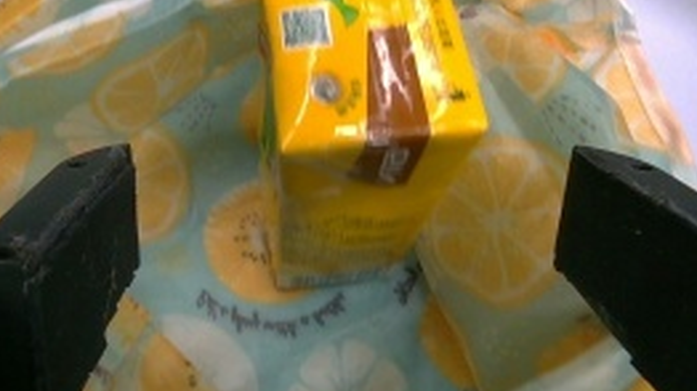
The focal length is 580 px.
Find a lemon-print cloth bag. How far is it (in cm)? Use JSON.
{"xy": [445, 363], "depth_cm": 18.8}
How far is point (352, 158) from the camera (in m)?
0.11
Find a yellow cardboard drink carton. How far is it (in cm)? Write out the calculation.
Location: (373, 113)
Edges: (268, 96), (478, 90)
Size in the image = √((478 − 268)² + (96 − 90)²) = 210 px
True size ≈ 4.0 cm
Distance = focal length × true size ÷ size in the image = 580 × 4.0 ÷ 210 = 11.0 cm
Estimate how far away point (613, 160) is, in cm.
8.9
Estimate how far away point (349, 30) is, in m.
0.12
